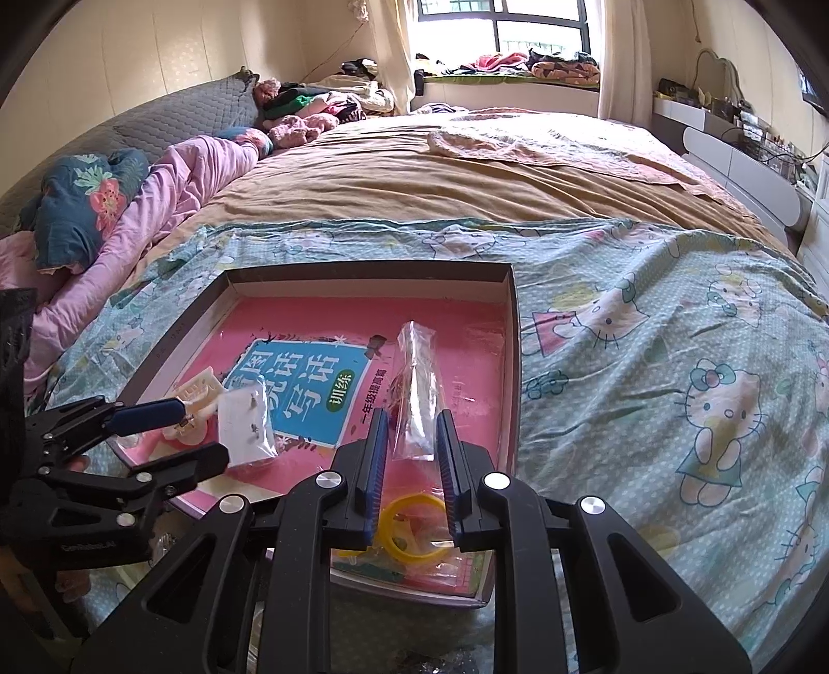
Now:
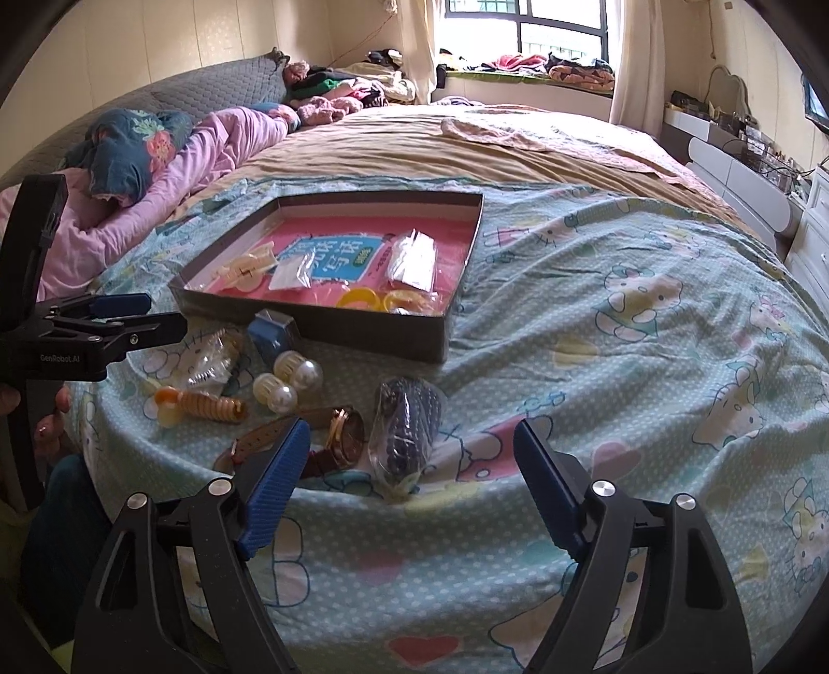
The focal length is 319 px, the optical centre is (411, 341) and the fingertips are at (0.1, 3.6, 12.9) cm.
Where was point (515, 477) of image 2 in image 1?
out of view
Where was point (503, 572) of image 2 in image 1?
out of view
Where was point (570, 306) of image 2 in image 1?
[649, 469]
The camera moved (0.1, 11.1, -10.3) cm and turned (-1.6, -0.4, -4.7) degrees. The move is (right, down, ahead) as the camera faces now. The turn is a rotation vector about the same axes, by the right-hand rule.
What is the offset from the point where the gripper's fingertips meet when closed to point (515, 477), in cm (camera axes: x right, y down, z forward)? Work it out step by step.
Same point in image 1: out of view, so can't triangulate
Depth: about 14.0 cm
Right of the camera: about 5.1 cm
Down from the camera: about 6.7 cm
Offset = (right, down, depth) - fingertips = (5.1, 6.7, 14.0) - (0.1, 3.6, 12.9) = (5.0, 3.1, 1.1) cm
Between the fingers? no
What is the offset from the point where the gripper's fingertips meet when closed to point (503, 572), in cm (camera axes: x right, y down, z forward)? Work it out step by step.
Same point in image 1: out of view, so can't triangulate
Depth: about 11.3 cm
Right of the camera: about 4.3 cm
Down from the camera: about 10.6 cm
Offset = (right, down, depth) - fingertips = (4.3, 10.6, 11.3) - (0.1, 3.6, 12.9) = (4.2, 7.0, -1.6) cm
Between the fingers? no
